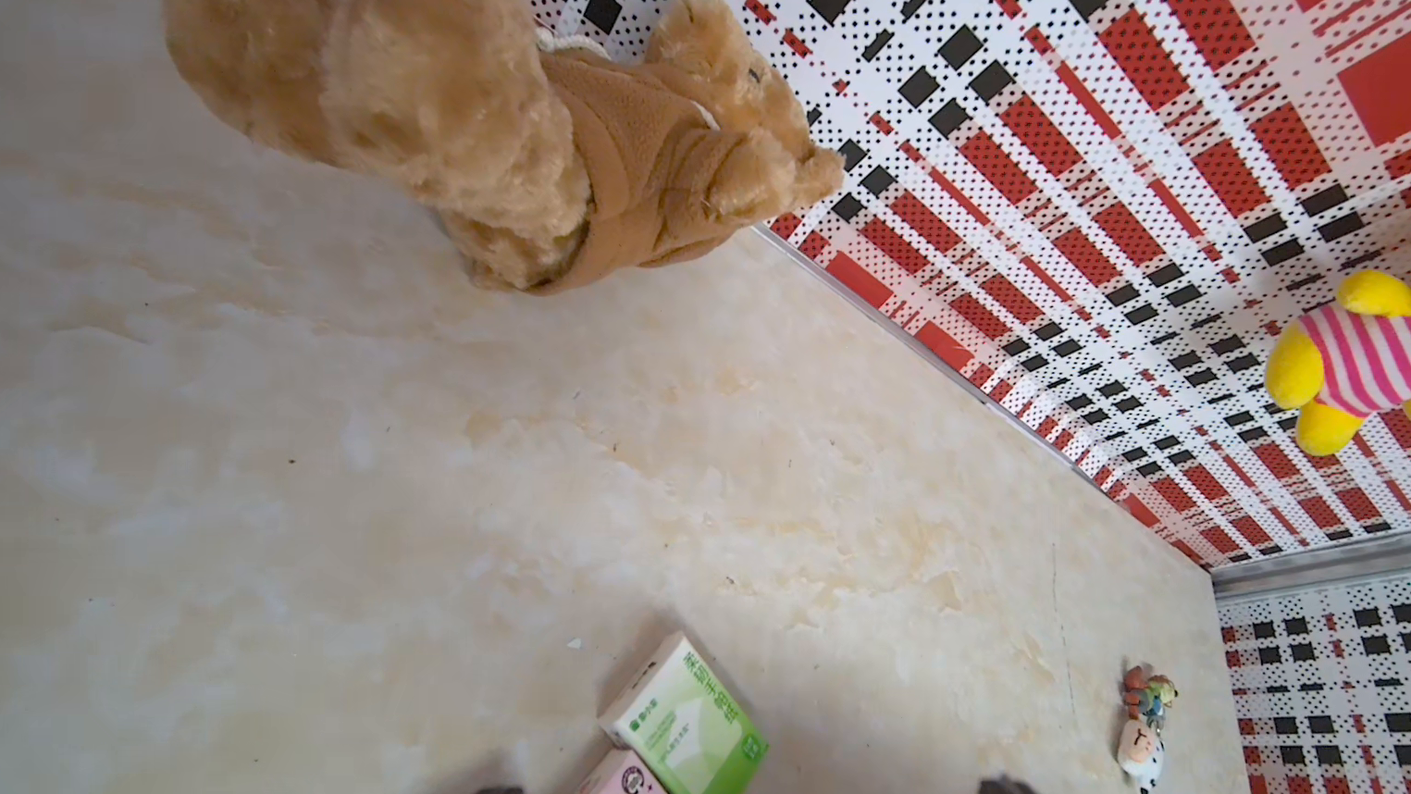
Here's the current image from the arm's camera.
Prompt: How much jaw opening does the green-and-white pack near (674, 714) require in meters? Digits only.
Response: 0.051

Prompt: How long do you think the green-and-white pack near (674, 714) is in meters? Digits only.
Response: 0.076

